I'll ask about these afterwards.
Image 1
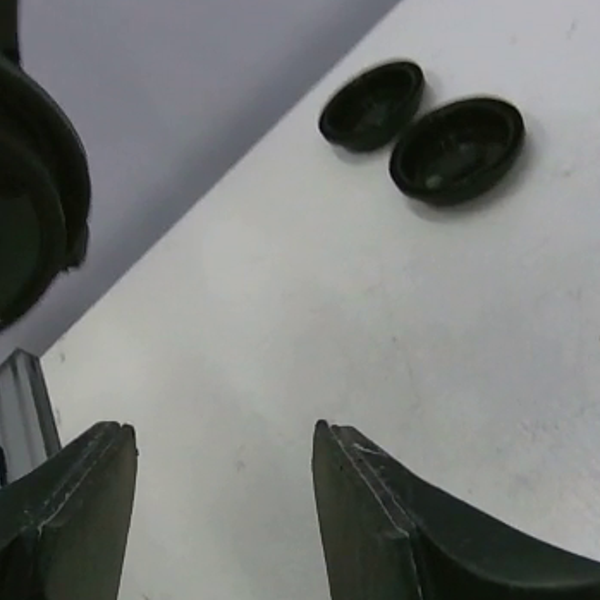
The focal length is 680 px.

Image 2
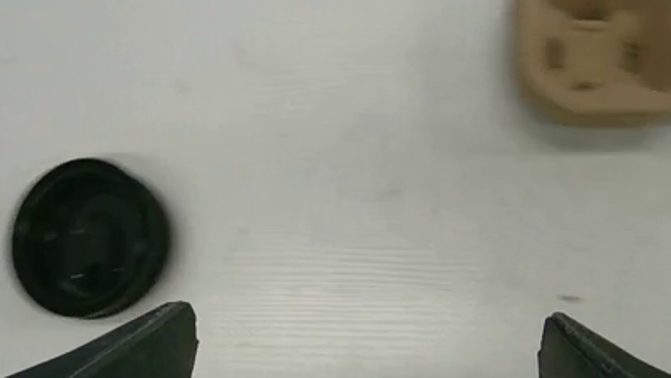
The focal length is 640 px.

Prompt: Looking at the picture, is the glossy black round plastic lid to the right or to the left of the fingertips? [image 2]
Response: Left.

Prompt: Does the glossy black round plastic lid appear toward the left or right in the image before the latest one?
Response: Right.

